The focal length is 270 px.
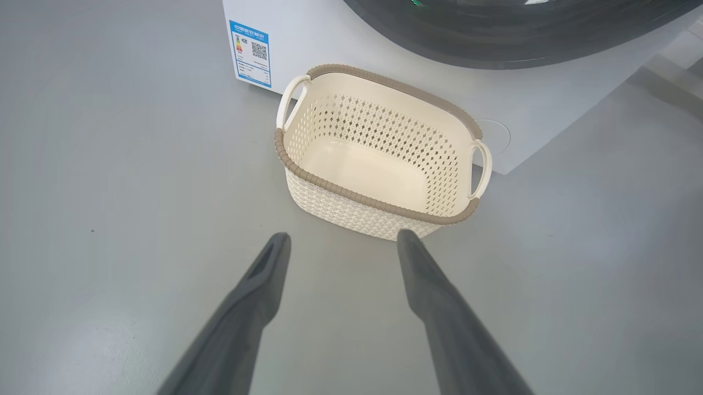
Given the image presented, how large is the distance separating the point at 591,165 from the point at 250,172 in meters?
0.785

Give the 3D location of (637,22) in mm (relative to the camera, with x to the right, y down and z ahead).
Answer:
(276, -165, 237)

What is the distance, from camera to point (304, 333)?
328 mm

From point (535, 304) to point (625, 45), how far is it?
0.375 metres

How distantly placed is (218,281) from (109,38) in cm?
51.4

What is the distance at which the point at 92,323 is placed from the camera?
283mm

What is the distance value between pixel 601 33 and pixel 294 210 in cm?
41.5

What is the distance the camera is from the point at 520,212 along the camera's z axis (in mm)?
505

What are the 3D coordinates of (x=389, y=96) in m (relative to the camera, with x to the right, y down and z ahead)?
(0.058, -0.148, 0.411)

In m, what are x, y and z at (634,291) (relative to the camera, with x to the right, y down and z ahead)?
(0.539, 0.188, 0.481)

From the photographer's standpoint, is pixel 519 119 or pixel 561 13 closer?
pixel 561 13

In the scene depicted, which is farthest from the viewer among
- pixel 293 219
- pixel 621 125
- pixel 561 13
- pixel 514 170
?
pixel 621 125

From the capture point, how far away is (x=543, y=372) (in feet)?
1.210

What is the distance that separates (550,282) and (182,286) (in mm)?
560

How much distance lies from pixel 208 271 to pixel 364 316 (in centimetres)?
20.9

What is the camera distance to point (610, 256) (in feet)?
1.664

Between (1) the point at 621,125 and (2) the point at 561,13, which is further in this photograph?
(1) the point at 621,125

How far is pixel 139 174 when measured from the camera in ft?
1.226

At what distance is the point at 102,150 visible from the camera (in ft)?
1.234

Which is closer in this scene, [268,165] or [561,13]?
[561,13]

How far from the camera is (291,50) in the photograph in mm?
401

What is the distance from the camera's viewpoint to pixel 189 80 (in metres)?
0.471

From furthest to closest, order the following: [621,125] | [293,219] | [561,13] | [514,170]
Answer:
1. [621,125]
2. [514,170]
3. [293,219]
4. [561,13]
